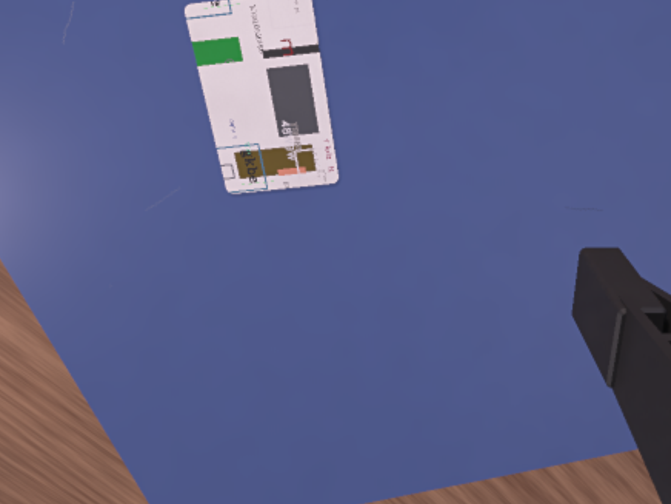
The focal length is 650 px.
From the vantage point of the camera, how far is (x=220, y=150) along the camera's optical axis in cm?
30.7

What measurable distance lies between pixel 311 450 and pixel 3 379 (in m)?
0.176

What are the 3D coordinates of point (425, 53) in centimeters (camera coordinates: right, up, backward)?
(3.9, 8.6, -28.0)

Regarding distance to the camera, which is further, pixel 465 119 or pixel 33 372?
pixel 33 372

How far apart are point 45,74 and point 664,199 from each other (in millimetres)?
290

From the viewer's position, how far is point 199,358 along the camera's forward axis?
0.363 metres

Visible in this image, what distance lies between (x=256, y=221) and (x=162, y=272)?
5.8 cm

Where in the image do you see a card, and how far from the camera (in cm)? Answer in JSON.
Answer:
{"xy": [265, 90], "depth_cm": 29.2}

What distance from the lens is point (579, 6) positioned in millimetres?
267

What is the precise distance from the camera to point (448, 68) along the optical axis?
11.12 inches

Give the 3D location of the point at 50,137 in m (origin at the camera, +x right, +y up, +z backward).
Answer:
(-0.131, 0.053, -0.311)

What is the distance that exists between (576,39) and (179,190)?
0.194 m

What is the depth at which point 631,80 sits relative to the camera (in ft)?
0.914

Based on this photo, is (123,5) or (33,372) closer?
(123,5)

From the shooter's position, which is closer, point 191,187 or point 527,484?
point 191,187

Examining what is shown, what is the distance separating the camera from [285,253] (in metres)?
0.330

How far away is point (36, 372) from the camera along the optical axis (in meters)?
0.375

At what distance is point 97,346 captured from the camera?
1.193 feet
